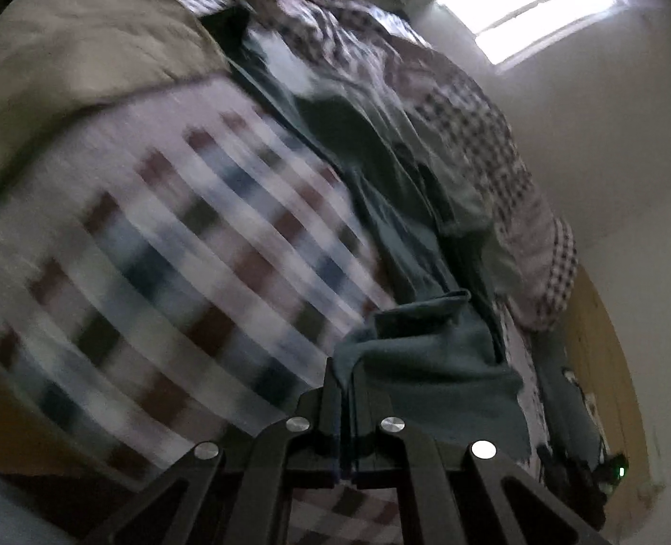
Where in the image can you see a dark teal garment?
(437, 361)

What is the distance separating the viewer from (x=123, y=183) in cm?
14.2

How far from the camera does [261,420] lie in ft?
0.519

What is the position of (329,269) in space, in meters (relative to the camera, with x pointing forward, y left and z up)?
(0.238, 0.005, 0.002)

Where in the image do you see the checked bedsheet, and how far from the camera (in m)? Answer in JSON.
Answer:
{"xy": [194, 266], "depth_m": 0.161}

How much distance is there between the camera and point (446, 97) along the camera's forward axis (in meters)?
0.747

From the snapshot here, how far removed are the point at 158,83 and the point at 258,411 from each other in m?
0.253

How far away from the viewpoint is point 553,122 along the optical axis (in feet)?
3.295

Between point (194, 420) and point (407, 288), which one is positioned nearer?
point (194, 420)

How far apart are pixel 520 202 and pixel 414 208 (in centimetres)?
80.6

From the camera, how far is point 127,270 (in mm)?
134

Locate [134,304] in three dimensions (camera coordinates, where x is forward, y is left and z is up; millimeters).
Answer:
(133, 110, -16)

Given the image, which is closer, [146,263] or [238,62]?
[146,263]

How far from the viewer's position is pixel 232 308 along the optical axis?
16.8 cm

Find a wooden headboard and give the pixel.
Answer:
(604, 366)

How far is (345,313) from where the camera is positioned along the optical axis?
0.229m

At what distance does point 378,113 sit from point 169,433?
551 millimetres

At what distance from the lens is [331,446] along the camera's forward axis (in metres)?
0.071

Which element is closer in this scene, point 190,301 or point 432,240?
point 190,301

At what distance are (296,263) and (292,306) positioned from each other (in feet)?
0.114
